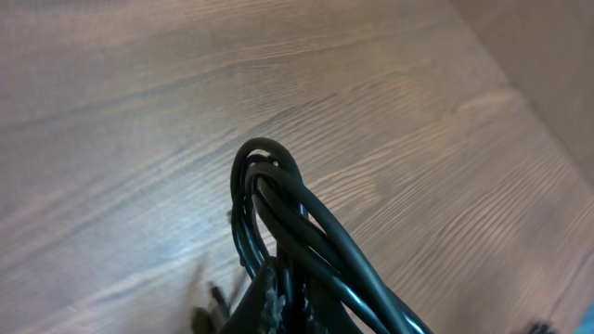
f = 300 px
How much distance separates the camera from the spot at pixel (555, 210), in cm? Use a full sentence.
The spot at pixel (555, 210) lies at roughly 60.1 cm from the camera.
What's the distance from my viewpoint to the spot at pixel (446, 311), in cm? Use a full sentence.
Along the camera's viewing axis, the spot at pixel (446, 311) is 43.0 cm out.
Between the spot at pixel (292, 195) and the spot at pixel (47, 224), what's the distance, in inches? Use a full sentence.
A string stretched from the spot at pixel (292, 195) to the spot at pixel (47, 224) would measure 13.4 in.
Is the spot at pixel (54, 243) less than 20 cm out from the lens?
nope
